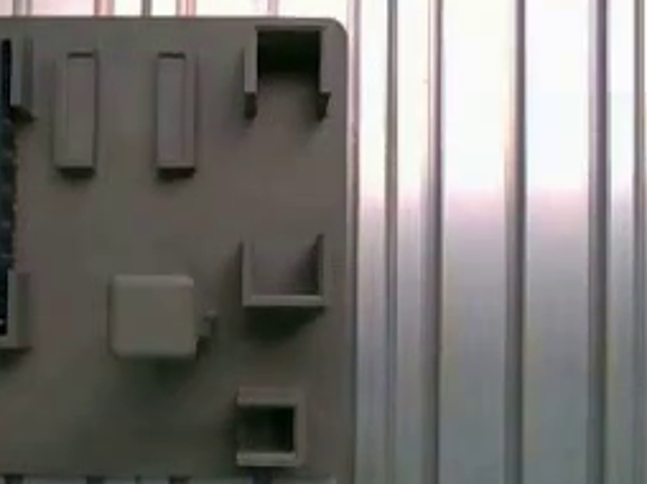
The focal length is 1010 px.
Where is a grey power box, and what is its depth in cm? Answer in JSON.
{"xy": [133, 286], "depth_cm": 33.8}
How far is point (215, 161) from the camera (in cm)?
47.2
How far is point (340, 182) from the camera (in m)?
0.47
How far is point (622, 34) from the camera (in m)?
0.48
